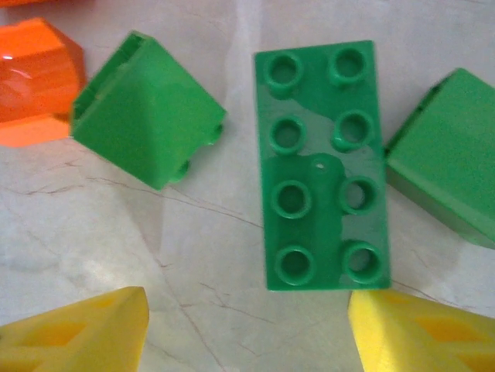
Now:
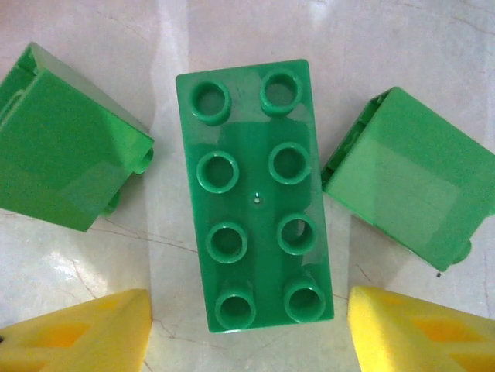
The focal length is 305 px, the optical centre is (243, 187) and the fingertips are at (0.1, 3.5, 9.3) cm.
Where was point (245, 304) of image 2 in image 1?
[304, 262]
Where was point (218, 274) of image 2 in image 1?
[279, 233]
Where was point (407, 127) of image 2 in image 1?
[470, 104]
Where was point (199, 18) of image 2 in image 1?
[271, 14]
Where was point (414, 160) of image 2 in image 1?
[477, 134]
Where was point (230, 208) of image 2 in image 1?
[295, 169]
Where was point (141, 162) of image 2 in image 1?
[211, 135]
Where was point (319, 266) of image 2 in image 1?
[379, 230]
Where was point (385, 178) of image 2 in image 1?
[447, 149]
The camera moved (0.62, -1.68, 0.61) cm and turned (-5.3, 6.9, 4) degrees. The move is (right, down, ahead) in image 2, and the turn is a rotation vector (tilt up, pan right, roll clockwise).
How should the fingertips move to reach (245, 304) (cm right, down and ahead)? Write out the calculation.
Match in image 1: (304, 262)
Lens distortion: small
Corrected for the turn = (304, 262) rotated by (5.3, -6.9, -4) degrees = (270, 229)
Parallax in y = 229 − 304 = -75 px
Pixels from centre = 229 − 187 = 42 px
Depth = (focal length × move down − pixels from centre × move ahead) ÷ parallax = (305 × (-1.68) − 42 × 0.61) ÷ (-75) = (-512.4 − 25.62) ÷ (-75) = -538.02 ÷ (-75) = 7.2 cm
Right of the camera = (x − centre x) × depth ÷ focal length = (245 − 243) × 7.2 ÷ 305 = 0.0 cm
Down from the camera = (y − centre y) × depth ÷ focal length = (304 − 187) × 7.2 ÷ 305 = 2.8 cm
From the fingertips = (right, down, depth) − fingertips = (0.0, 2.8, 7.2) − (0.1, 3.5, 9.3) = (-0.1, -0.7, -2.1) cm
Is that point where the fingertips would close? maybe
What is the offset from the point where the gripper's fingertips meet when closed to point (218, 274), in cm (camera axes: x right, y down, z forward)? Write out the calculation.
Match in image 1: (279, 233)
Lens distortion: small
Corrected for the turn = (279, 233) rotated by (5.3, -6.9, -4) degrees = (244, 203)
Parallax in y = 203 − 274 = -71 px
Pixels from centre = 203 − 187 = 16 px
Depth = (focal length × move down − pixels from centre × move ahead) ÷ parallax = (305 × (-1.68) − 16 × 0.61) ÷ (-71) = (-512.4 − 9.76) ÷ (-71) = -522.16 ÷ (-71) = 7.4 cm
Right of the camera = (x − centre x) × depth ÷ focal length = (218 − 243) × 7.4 ÷ 305 = -0.6 cm
Down from the camera = (y − centre y) × depth ÷ focal length = (274 − 187) × 7.4 ÷ 305 = 2.1 cm
From the fingertips = (right, down, depth) − fingertips = (-0.6, 2.1, 7.4) − (0.1, 3.5, 9.3) = (-0.7, -1.4, -1.9) cm
Is that point where the fingertips would close? no
